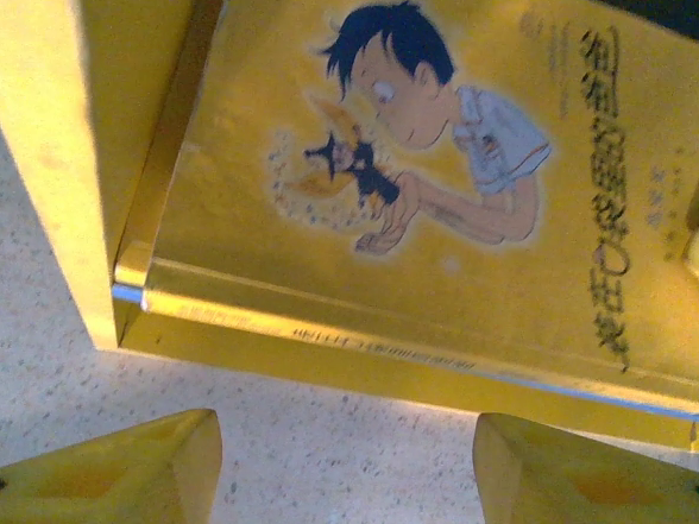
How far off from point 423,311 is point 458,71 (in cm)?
8.4

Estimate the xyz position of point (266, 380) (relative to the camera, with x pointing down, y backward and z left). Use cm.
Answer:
(7.3, -28.2, 5.1)

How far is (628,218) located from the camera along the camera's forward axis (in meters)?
0.172

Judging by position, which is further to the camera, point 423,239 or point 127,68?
point 423,239

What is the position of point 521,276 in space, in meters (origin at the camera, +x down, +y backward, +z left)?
(0.005, -0.152, -0.056)

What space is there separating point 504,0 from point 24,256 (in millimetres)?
262

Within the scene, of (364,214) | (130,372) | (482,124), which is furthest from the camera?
(130,372)

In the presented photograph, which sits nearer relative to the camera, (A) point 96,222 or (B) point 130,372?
(A) point 96,222

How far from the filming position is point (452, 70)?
15.7 centimetres

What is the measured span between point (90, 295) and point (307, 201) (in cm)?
7.4

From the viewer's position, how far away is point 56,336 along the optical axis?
241 millimetres

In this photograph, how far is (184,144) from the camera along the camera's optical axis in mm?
120

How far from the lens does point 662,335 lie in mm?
168

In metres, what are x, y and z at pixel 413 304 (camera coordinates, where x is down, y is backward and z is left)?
(0.012, -0.135, -0.018)

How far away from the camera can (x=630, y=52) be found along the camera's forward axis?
18.7cm

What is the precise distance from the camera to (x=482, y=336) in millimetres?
142

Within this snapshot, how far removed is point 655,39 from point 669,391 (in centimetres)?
14.0

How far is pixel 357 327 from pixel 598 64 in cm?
14.4

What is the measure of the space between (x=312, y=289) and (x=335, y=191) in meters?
0.030

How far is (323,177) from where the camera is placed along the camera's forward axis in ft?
0.435

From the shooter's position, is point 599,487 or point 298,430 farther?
point 298,430

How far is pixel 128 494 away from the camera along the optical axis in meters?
0.060

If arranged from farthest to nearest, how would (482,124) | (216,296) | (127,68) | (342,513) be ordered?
(342,513)
(482,124)
(216,296)
(127,68)
